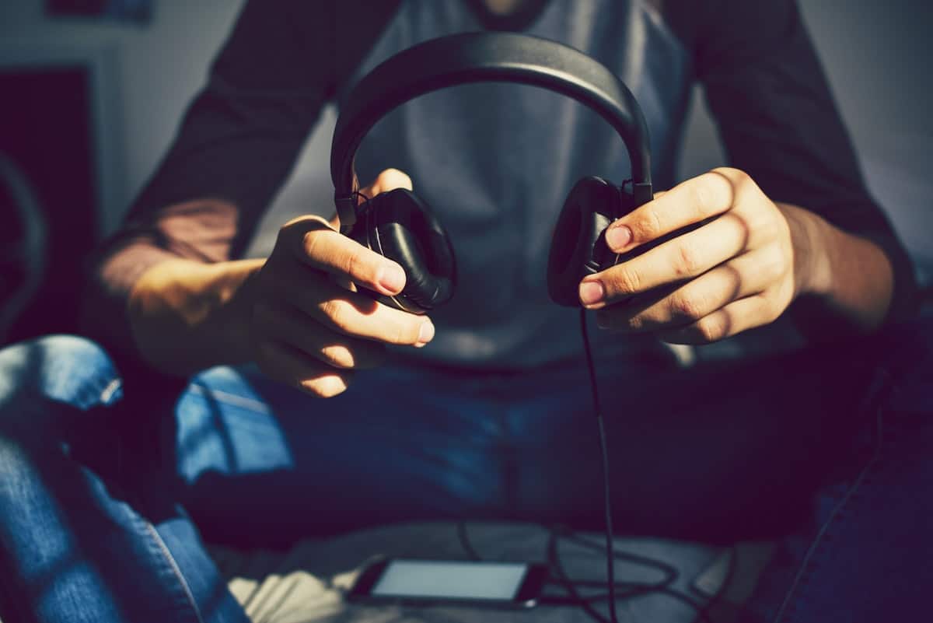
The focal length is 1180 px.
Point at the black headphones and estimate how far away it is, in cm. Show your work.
Position in the image: (417, 220)
Edge pixels: (336, 187), (647, 131)
Size in the image = sqrt((647 - 336)**2 + (187 - 131)**2) = 316 px
Actual size ~ 17.8 cm
Distance = focal length * actual size / size in the image = 1180 * 17.8 / 316 = 66.5 cm
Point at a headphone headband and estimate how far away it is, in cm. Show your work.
Position in the image: (484, 69)
Edge pixels: (341, 111), (621, 83)
Size in the image = sqrt((621 - 341)**2 + (111 - 83)**2) = 281 px
Actual size ~ 15.1 cm
Distance = focal length * actual size / size in the image = 1180 * 15.1 / 281 = 63.4 cm
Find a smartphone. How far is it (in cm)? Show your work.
Position in the image: (452, 583)
Edge pixels: (354, 583), (543, 583)
Size in the image = 543 - 354 = 189 px
Actual size ~ 14.0 cm
Distance = focal length * actual size / size in the image = 1180 * 14.0 / 189 = 87.4 cm
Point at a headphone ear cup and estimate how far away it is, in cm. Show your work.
Position in the image: (581, 238)
Edge pixels: (558, 304), (601, 178)
Size in the image = sqrt((601 - 558)**2 + (304 - 178)**2) = 133 px
Actual size ~ 7.7 cm
Distance = focal length * actual size / size in the image = 1180 * 7.7 / 133 = 68.3 cm
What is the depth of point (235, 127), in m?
1.00
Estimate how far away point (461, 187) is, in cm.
105.0
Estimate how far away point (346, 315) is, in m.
0.68
